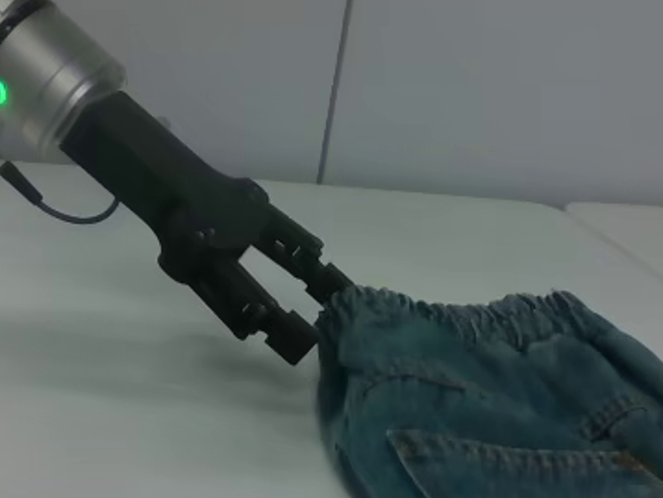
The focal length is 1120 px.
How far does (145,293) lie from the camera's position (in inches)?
24.14

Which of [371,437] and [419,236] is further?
[419,236]

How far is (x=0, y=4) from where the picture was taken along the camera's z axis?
457 mm

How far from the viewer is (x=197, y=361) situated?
0.541 m

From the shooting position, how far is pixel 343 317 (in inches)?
20.31

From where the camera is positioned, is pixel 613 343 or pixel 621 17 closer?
pixel 613 343

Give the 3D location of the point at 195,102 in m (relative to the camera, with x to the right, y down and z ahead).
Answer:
(-0.103, -0.111, 0.853)

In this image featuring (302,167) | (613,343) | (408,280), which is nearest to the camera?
(613,343)

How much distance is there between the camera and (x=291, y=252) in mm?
536

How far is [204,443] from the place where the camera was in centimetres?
46.6

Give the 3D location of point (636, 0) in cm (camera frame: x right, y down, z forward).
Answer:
(23.4, -19.1, 90.1)

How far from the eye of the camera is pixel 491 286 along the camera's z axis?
0.720 m

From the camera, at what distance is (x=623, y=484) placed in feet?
1.562

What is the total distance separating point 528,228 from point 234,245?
42.5 centimetres

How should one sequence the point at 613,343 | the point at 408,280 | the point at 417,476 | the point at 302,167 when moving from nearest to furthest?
1. the point at 417,476
2. the point at 613,343
3. the point at 408,280
4. the point at 302,167

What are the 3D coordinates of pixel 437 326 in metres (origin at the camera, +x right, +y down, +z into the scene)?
(0.051, 0.037, 0.539)

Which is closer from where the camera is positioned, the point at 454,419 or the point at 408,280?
the point at 454,419

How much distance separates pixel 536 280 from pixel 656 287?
0.284ft

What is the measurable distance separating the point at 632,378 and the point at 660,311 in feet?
0.640

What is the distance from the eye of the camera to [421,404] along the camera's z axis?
1.577ft

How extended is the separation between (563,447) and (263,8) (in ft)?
1.498

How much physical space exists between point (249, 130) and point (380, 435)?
45.4 centimetres

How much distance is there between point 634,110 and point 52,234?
0.501 metres
